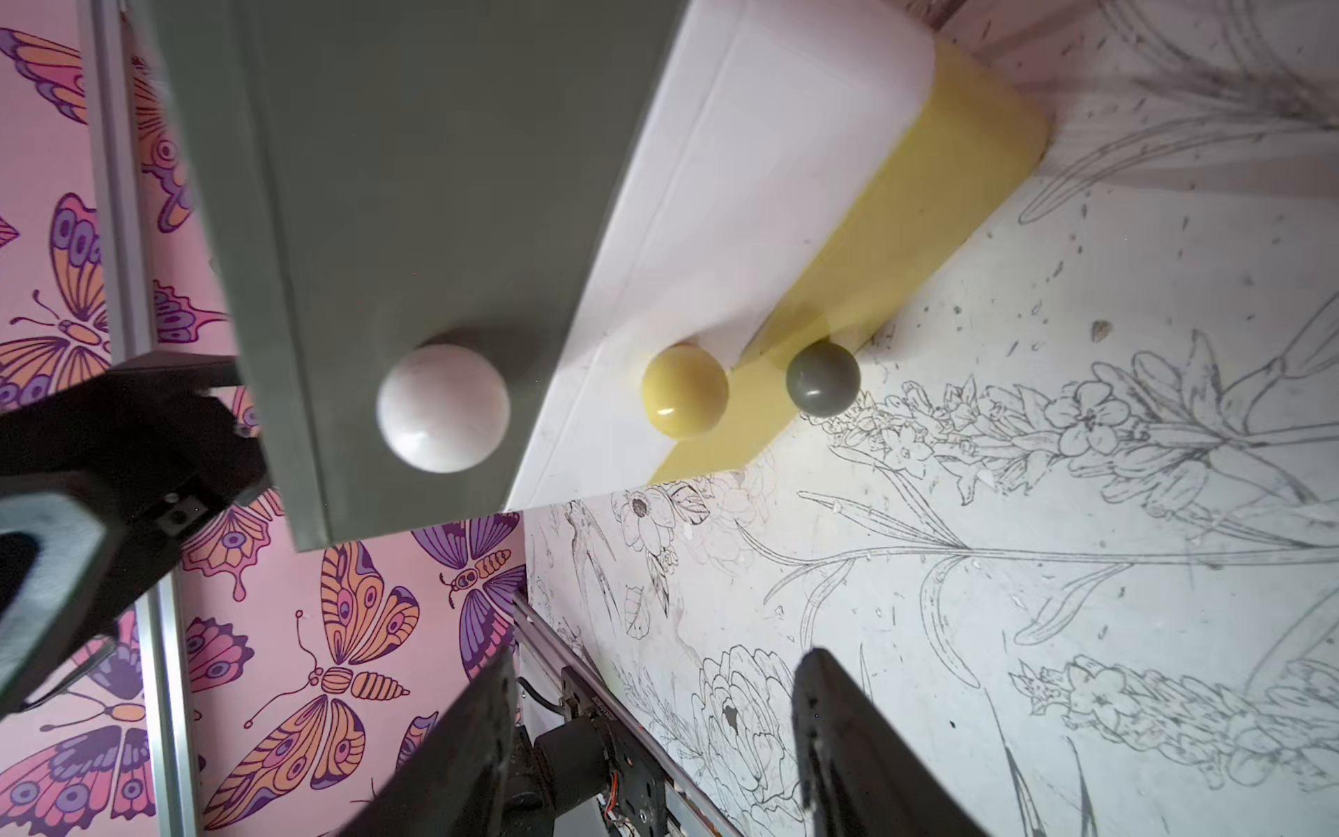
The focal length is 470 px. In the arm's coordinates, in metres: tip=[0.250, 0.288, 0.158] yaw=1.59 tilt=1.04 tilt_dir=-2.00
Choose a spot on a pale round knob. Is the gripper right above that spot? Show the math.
Pale round knob: pixel (443, 405)
Where the gripper would land: (998, 540)
Error right in the picture ≈ -0.037 m
Error up in the picture ≈ 0.050 m
Picture right, in the arm's axes = (cos(yaw), sin(yaw)) = (cos(1.59), sin(1.59)) = (-0.019, 1.000)
Picture up, in the arm's axes = (-sin(yaw), cos(yaw)) = (-1.000, -0.019)
Move = error right × picture right + error up × picture up = -0.037 × (-0.019, 1.000) + 0.050 × (-1.000, -0.019) = (-0.049, -0.038) m
New position = tip + move = (0.250, 0.288) + (-0.049, -0.038) = (0.201, 0.250) m
Length of the move = √((-0.049)² + (-0.038)²) = 0.062 m
Lined up (within 0.02 m)? 0.062 ≥ 0.02, so no
